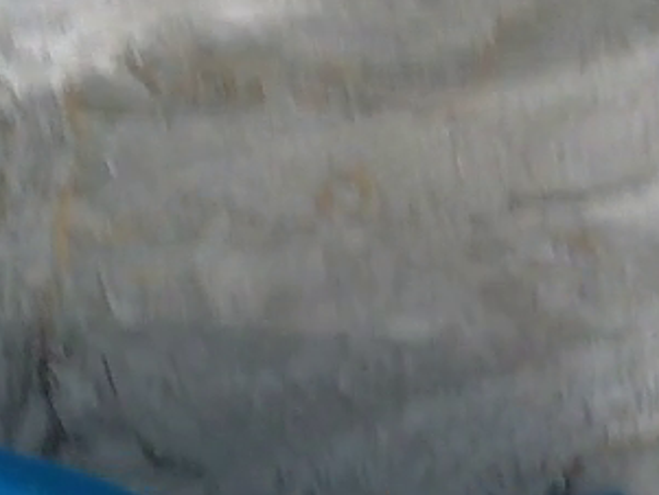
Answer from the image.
est. distance the surface at x=12, y=29 to the surface at x=484, y=480: 166 mm
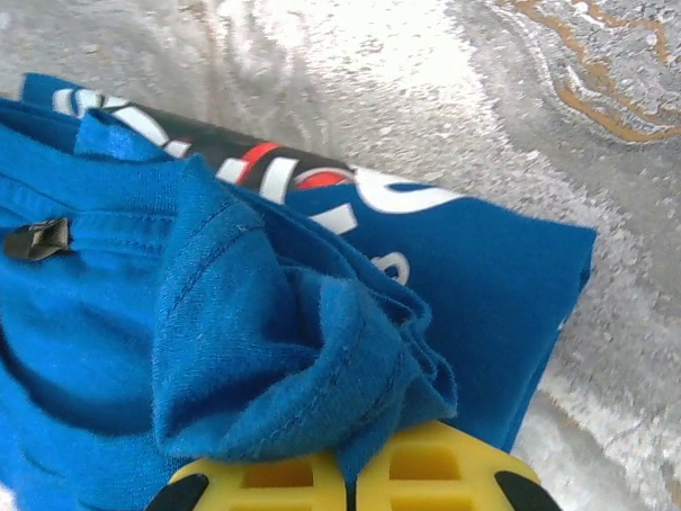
est. distance the surface at x=603, y=151 to the surface at x=25, y=223: 167 mm
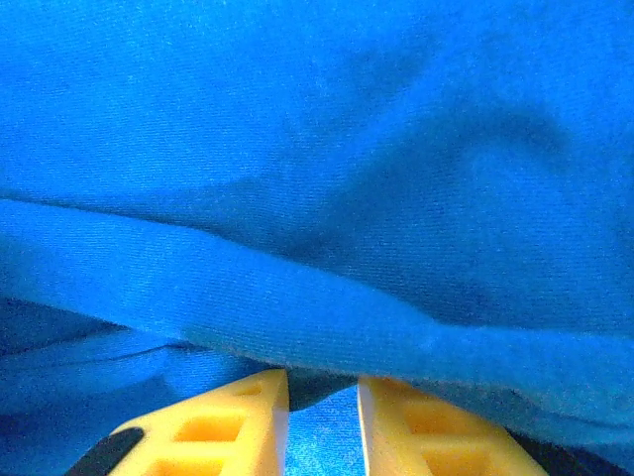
est. distance the surface at x=541, y=62 to the surface at x=464, y=106: 14 mm
